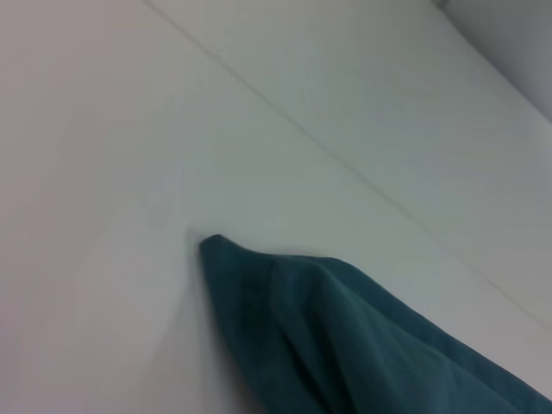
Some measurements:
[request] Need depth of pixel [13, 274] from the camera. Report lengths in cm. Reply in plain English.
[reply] In camera coordinates, pixel [13, 274] has a depth of 18.2 cm.
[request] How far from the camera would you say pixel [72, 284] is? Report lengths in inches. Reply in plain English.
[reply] Looking through the camera, pixel [72, 284] is about 7.7 in away.
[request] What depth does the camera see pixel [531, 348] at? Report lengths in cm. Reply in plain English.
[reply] The estimated depth of pixel [531, 348] from the camera is 40.7 cm.
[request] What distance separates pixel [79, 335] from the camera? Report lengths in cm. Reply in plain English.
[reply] Pixel [79, 335] is at a depth of 18.7 cm.
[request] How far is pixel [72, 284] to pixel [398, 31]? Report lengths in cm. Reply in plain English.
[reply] The 3D distance between pixel [72, 284] and pixel [398, 31] comes to 56.9 cm.
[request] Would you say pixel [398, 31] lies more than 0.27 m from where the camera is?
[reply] yes
